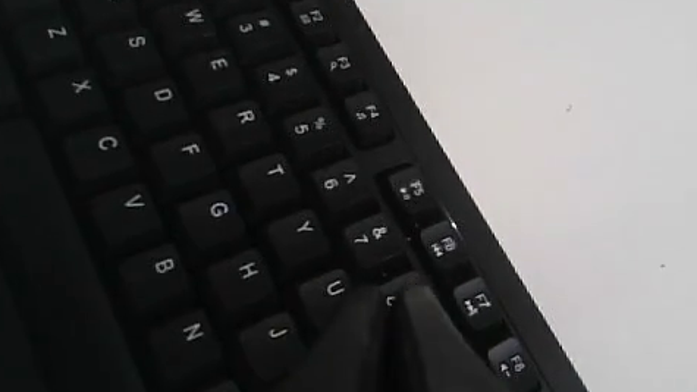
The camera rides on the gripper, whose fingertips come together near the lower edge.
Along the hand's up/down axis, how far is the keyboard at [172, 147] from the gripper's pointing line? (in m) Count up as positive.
0.011
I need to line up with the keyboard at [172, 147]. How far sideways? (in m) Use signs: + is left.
0.057
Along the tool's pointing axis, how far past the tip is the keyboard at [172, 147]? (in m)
0.087
